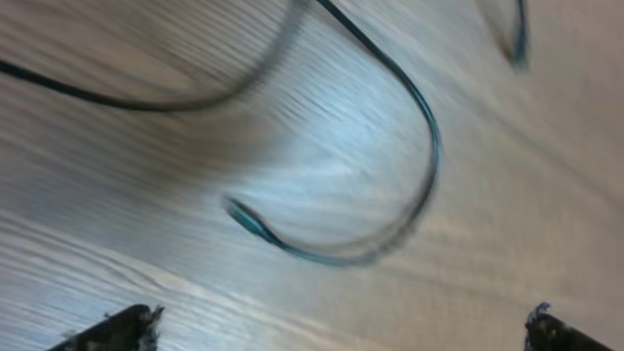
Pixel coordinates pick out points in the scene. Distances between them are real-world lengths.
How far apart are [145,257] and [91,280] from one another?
36 mm

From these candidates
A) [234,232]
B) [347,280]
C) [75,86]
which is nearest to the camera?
[75,86]

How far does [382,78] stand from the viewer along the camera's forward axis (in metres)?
0.280

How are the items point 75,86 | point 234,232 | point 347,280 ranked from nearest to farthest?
1. point 75,86
2. point 234,232
3. point 347,280

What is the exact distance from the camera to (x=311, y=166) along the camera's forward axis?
28.5 centimetres

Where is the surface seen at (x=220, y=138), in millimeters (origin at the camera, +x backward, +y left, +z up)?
(-270, 59, 24)

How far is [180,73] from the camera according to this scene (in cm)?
25.7

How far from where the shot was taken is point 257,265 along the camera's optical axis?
11.59 inches

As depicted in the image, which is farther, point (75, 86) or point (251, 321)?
point (251, 321)

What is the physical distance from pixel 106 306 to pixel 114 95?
0.140 meters

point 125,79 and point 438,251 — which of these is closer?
point 125,79

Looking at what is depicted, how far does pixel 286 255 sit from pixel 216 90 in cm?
12.4

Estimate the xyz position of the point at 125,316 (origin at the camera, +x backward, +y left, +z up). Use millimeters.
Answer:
(-88, 39, -30)

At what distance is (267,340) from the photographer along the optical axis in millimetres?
309

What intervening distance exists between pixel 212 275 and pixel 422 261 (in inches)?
6.33

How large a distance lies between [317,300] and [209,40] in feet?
0.649

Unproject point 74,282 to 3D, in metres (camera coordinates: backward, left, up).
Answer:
(-0.274, 0.154, -0.070)

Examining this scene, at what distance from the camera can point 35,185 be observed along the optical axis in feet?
0.844

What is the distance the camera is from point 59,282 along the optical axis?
10.74 inches

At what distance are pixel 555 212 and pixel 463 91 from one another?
14.2 centimetres

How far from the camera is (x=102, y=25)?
245 mm

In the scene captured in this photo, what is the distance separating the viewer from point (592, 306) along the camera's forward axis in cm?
36.6

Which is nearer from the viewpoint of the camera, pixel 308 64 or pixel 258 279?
pixel 308 64
